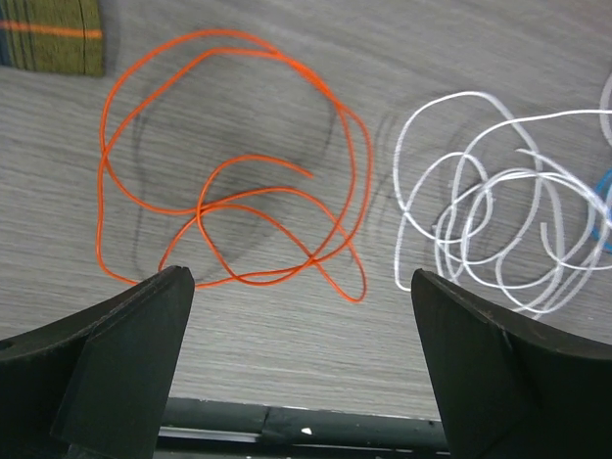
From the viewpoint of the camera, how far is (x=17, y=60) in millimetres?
155

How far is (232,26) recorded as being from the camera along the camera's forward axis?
0.615 feet

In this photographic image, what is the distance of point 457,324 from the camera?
105 millimetres

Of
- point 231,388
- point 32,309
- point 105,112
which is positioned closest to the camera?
point 105,112

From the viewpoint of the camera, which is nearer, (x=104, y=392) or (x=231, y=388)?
(x=104, y=392)

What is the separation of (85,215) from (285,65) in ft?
0.42

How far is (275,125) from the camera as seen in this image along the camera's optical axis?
20.5 centimetres

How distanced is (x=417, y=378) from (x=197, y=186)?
0.20m

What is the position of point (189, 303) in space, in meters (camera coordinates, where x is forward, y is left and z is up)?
(0.149, 0.045, -0.029)

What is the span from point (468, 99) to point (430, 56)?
1.38 inches

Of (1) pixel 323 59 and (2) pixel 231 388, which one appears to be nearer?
(1) pixel 323 59

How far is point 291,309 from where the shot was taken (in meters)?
0.24

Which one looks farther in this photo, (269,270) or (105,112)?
(269,270)

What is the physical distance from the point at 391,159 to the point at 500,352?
15.7cm

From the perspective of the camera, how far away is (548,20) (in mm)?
220

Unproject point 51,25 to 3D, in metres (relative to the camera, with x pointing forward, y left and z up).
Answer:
(0.154, 0.102, 0.082)

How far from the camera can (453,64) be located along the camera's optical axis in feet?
0.71

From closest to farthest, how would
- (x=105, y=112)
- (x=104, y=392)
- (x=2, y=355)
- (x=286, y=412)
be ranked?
(x=2, y=355)
(x=104, y=392)
(x=105, y=112)
(x=286, y=412)

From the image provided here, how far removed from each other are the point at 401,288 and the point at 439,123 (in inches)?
4.10

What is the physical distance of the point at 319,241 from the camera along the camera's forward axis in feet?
0.75

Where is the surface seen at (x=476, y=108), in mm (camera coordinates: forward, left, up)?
(226, -101, 72)

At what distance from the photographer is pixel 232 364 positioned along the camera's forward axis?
0.24m

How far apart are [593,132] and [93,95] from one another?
0.30 meters
